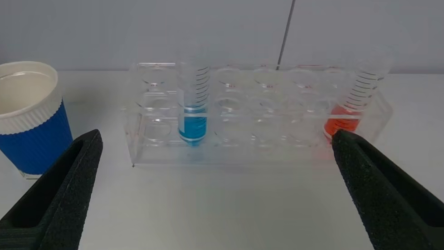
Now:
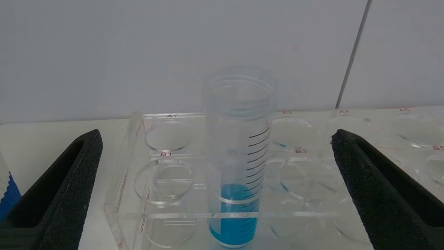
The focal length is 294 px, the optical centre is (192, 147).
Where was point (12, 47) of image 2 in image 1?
[38, 11]
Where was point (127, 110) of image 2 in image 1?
[123, 64]
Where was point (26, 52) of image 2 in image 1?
[49, 15]
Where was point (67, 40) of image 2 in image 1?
[80, 8]
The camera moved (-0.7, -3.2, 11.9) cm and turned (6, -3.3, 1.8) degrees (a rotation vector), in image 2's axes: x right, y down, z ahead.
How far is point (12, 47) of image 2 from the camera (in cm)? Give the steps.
Same point in image 1: (38, 11)
Lens distortion: small
Corrected for the turn = (38, 11) rotated by (-6, 3.3, -1.8) degrees = (61, 54)
Parallax in x = 61 - 12 = 49 px
Pixels from centre = 61 - 192 = -131 px
Depth = (focal length * move right - pixels from centre * move ahead) / parallax = (294 * (-0.7) - (-131) * 11.9) / 49 = (-205.8 - (-1558.9)) / 49 = 1353.1 / 49 = 27.6 cm
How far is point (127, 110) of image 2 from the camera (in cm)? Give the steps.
Same point in image 1: (123, 64)
Lens distortion: small
Corrected for the turn = (123, 64) rotated by (-6, 3.3, -1.8) degrees = (140, 99)
Parallax in x = 140 - 127 = 13 px
Pixels from centre = 140 - 192 = -52 px
Depth = (focal length * move right - pixels from centre * move ahead) / parallax = (294 * (-0.7) - (-52) * 11.9) / 13 = (-205.8 - (-618.8)) / 13 = 413 / 13 = 31.8 cm
